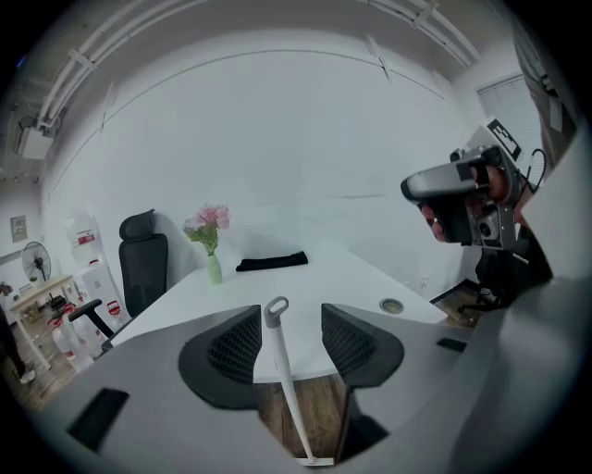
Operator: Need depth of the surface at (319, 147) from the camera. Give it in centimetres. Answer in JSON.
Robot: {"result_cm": 68.3}
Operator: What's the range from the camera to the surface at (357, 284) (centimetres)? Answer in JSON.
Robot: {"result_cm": 45.7}
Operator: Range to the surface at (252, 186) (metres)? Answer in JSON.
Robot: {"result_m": 0.695}
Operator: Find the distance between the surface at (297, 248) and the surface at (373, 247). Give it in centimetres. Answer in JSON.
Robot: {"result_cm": 49.3}
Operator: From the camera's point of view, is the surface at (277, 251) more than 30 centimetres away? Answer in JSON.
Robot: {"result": true}
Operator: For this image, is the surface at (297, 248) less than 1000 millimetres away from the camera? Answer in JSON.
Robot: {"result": true}
